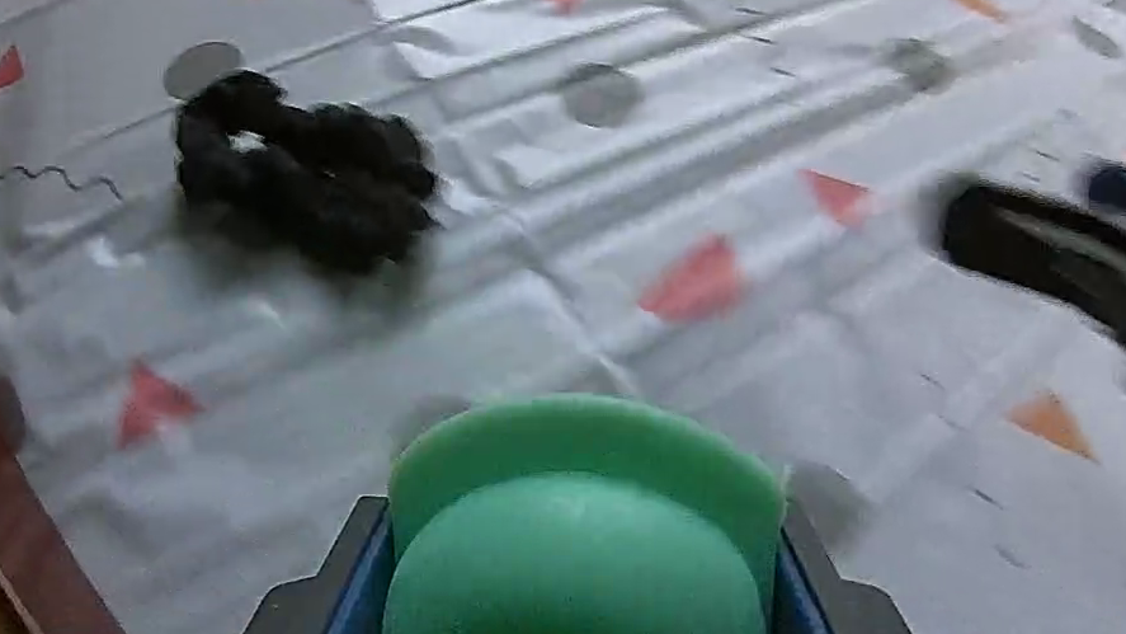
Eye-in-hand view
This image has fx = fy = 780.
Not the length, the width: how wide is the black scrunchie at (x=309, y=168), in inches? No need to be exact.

2 inches

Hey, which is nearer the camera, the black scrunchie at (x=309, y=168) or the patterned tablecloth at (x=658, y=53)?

the black scrunchie

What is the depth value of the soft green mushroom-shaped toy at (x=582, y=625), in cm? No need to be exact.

8 centimetres

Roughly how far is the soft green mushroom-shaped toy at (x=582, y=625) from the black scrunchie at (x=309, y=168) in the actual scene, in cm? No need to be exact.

17 centimetres

